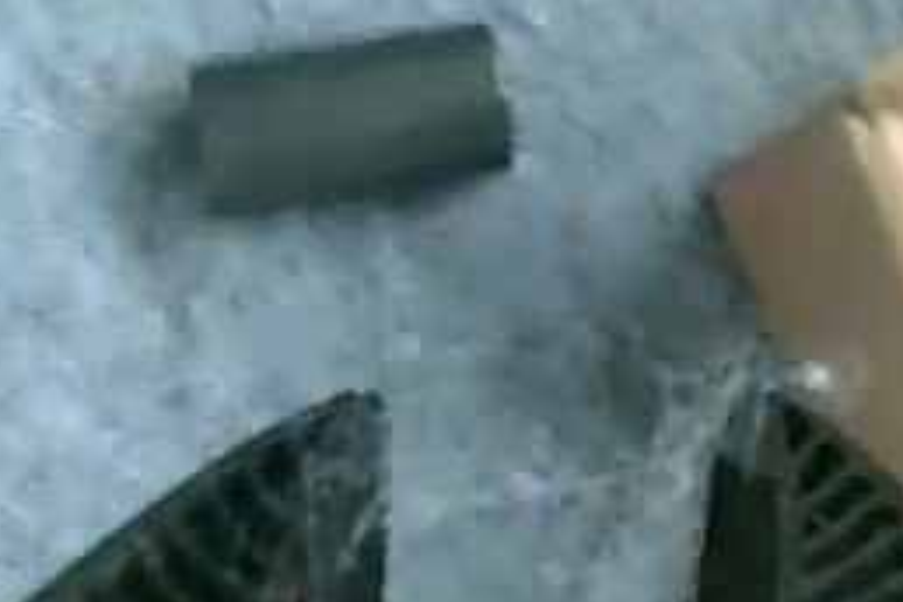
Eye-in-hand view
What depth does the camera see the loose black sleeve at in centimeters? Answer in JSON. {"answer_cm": 16.9}
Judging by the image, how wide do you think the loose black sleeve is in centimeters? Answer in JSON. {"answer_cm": 1.8}
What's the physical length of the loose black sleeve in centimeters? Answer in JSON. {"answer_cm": 4.1}
